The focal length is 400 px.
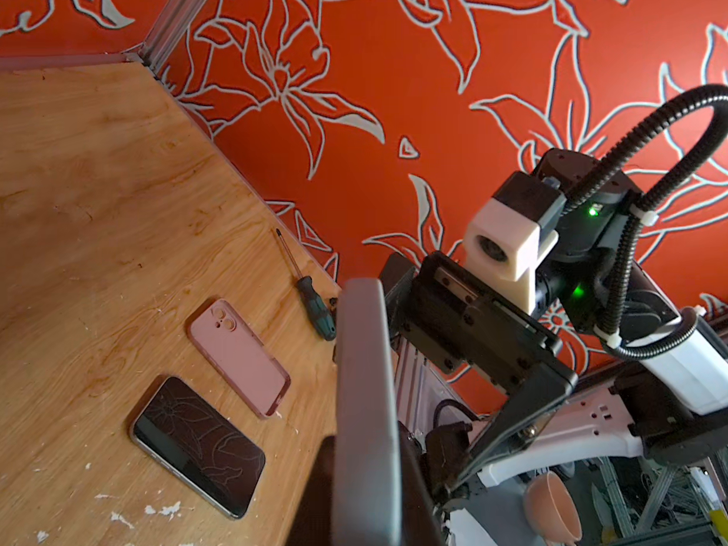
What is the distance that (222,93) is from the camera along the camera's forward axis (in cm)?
72.7

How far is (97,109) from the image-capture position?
53.5 centimetres

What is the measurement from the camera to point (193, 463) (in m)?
0.417

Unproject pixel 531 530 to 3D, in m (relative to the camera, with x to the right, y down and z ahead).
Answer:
(0.346, 0.494, 0.889)

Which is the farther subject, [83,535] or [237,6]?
[237,6]

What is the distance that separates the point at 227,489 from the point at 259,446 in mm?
65

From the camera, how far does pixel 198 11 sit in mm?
665

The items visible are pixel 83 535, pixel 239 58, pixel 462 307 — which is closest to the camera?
pixel 462 307

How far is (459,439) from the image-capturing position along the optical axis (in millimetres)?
558

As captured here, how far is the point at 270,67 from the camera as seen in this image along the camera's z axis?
2.252ft

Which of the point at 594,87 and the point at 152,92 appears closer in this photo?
the point at 594,87

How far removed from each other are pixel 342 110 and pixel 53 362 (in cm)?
54.3

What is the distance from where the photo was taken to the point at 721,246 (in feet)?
2.220

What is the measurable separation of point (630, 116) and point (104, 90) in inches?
31.74

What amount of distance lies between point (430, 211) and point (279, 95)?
1.150 ft

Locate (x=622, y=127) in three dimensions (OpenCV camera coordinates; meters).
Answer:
(0.411, -0.218, 0.619)

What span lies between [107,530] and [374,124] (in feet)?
2.024

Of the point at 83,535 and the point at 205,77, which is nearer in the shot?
the point at 83,535

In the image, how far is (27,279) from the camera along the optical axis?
0.380 m

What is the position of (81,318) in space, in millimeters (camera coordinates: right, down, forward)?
(-287, 41, 402)

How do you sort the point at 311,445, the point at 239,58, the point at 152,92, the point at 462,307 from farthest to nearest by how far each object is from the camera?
the point at 239,58 > the point at 152,92 > the point at 311,445 > the point at 462,307

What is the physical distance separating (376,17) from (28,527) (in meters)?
0.701

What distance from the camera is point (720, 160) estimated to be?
0.614 metres
